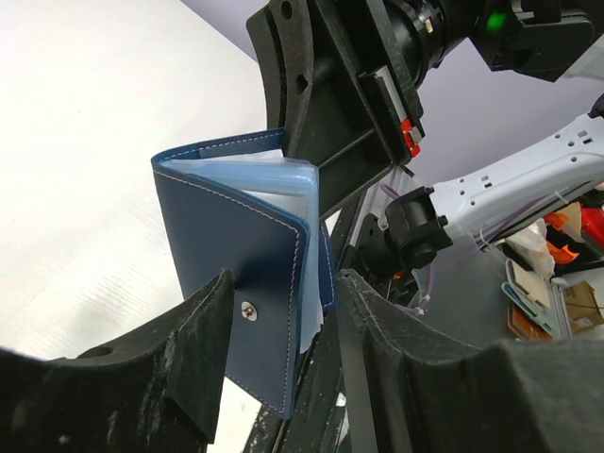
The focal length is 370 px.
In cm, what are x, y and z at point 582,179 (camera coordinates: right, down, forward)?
(30.4, -5.6, 39.9)

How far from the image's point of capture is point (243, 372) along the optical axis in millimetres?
167

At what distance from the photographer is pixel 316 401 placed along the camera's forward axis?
16.21 inches

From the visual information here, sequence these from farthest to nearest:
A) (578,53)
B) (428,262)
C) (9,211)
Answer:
(428,262) > (9,211) > (578,53)

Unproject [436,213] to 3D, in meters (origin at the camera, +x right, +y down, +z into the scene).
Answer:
(0.163, -0.021, 0.456)

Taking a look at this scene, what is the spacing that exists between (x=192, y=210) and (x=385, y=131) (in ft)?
0.346

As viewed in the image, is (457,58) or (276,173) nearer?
(276,173)

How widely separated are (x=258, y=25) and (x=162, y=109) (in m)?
0.376

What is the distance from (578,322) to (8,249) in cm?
292.3

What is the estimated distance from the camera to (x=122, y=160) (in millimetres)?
435

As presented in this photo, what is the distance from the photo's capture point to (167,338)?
7.8cm

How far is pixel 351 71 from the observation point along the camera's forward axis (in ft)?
0.578

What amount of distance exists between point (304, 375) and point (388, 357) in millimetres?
387

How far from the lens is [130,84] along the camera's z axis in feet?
1.656

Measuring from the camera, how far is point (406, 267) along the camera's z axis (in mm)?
504

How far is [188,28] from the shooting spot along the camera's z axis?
0.645 metres

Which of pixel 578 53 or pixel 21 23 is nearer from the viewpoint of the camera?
pixel 578 53

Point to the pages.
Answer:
(310, 255)
